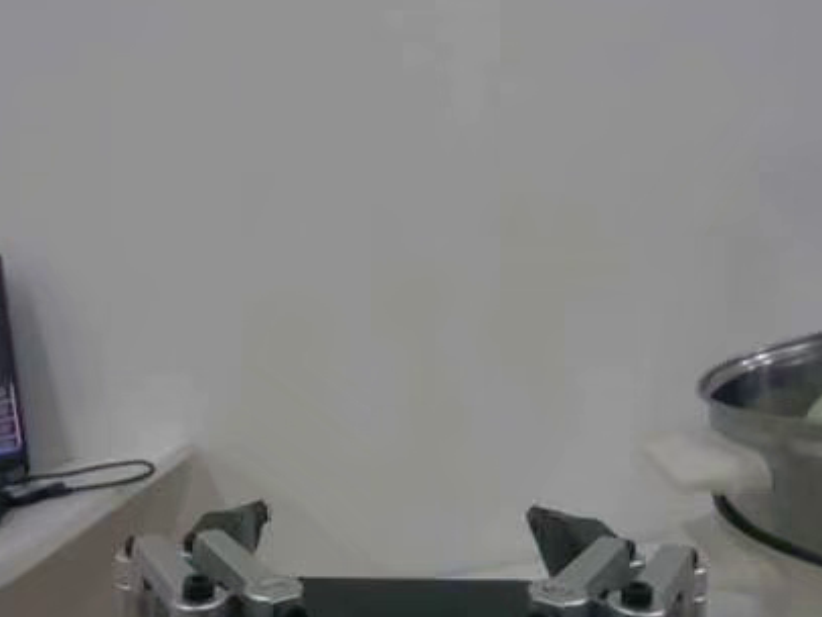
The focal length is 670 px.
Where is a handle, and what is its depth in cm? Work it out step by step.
Position in the image: (705, 464)
Edges: (654, 462), (764, 462)
Size in pixels = 764 - 654 = 110 px
Physical size ≈ 5.7 cm
Depth = focal length × physical size / size in pixels = 670 × 5.7 / 110 = 34.7 cm
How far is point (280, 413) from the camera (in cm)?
75.4
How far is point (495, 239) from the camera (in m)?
0.71
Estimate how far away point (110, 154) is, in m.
0.75
